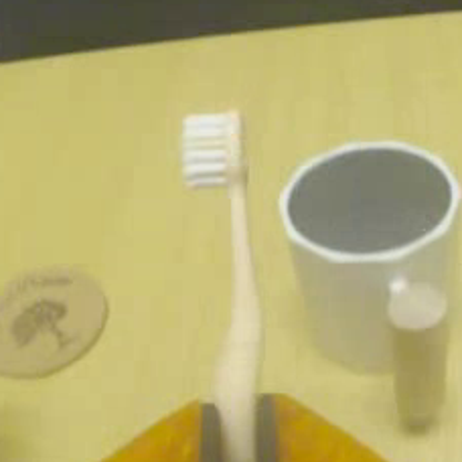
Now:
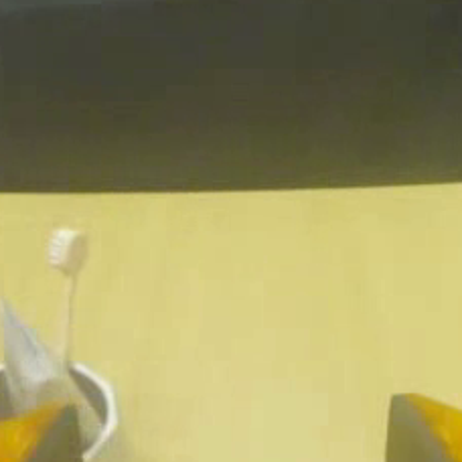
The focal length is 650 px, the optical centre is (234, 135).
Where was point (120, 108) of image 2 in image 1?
out of view
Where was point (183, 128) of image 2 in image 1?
out of view
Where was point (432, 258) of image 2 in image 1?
out of view
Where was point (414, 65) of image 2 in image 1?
out of view
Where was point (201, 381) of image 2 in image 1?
out of view
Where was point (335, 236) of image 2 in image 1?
out of view
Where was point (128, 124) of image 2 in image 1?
out of view
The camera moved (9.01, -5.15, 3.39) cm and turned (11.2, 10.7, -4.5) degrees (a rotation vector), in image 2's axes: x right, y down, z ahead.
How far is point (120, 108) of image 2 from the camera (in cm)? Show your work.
Same point in image 1: out of view, so can't triangulate
Estimated depth: about 63.0 cm
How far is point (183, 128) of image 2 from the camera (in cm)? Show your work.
Same point in image 1: out of view, so can't triangulate
Estimated depth: about 63.1 cm
